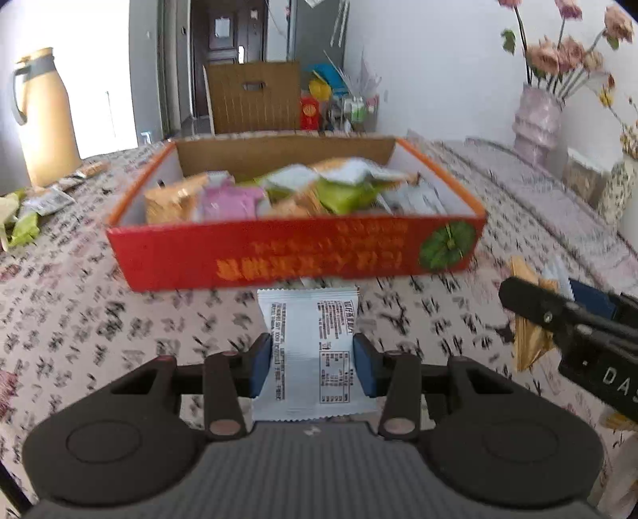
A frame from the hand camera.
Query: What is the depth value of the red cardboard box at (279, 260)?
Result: 23.0 cm
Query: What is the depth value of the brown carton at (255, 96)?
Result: 101.6 cm
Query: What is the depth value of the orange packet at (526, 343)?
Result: 12.7 cm
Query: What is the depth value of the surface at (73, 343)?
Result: 18.0 cm
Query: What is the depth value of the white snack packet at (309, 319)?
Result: 13.5 cm
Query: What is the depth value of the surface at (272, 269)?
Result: 23.5 cm
